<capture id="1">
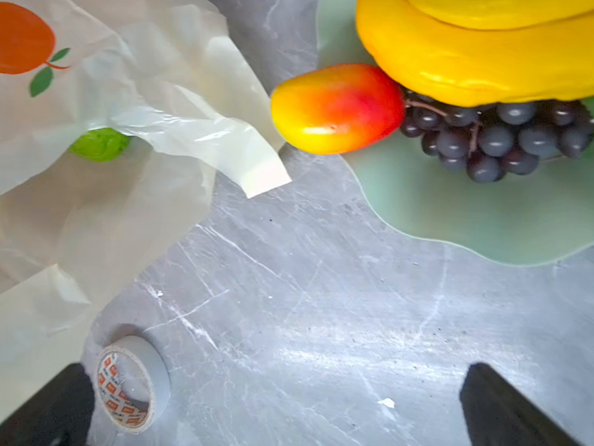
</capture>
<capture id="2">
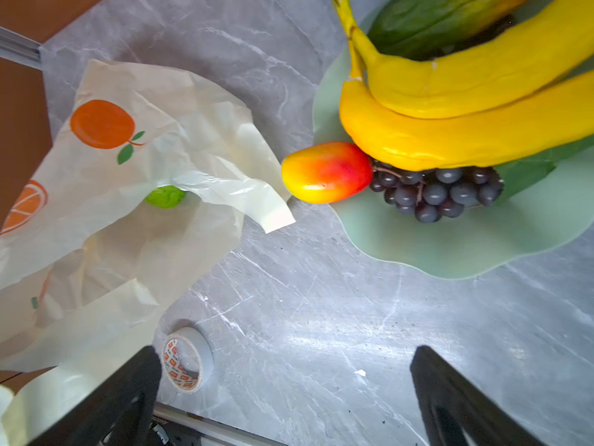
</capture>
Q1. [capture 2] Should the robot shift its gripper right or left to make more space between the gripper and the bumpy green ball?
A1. Right.

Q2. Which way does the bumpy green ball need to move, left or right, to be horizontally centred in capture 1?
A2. Right.

